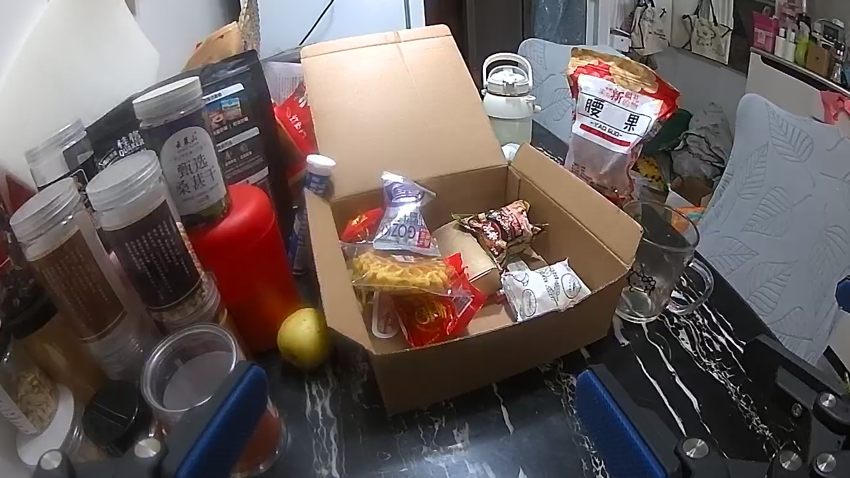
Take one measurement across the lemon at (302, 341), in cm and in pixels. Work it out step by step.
Actual span ≈ 5.8 cm
Endpoints: (298, 309), (307, 371)
Span in the image = sqrt((307 - 298)^2 + (371 - 309)^2) = 63 px
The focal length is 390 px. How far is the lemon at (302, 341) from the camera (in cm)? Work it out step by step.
Depth = focal length * actual span / span in the image = 390 * 5.8 / 63 = 35.9 cm
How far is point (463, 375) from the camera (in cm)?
30.6
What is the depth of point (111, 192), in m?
0.19
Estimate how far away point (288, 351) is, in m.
0.34
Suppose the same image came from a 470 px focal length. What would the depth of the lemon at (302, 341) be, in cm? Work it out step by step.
Depth = focal length * actual span / span in the image = 470 * 5.8 / 63 = 43.3 cm
